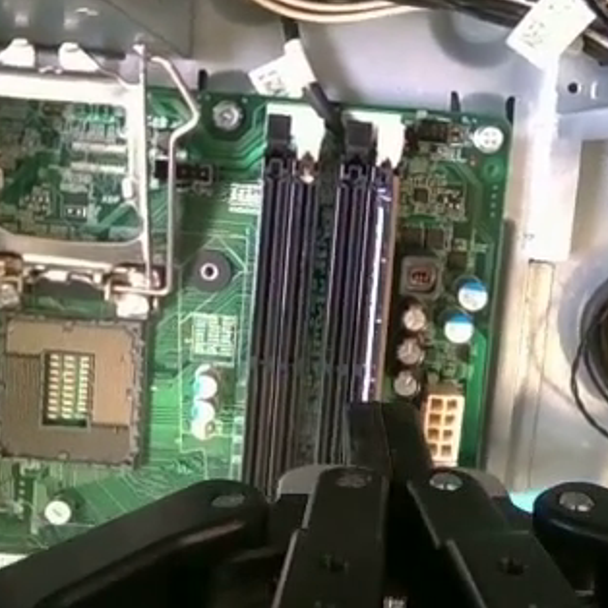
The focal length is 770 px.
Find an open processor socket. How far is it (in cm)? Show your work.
Pixel: (66, 394)
Edge pixels: (1, 387), (140, 394)
Span in pixels = √((140 - 1)² + (394 - 387)²) = 139 px
Real span ≈ 3.9 cm
Depth = focal length · real span / span in pixels = 770 · 3.9 / 139 = 21.6 cm
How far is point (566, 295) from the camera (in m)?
0.231
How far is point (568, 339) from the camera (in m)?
0.231
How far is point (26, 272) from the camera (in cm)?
20.4
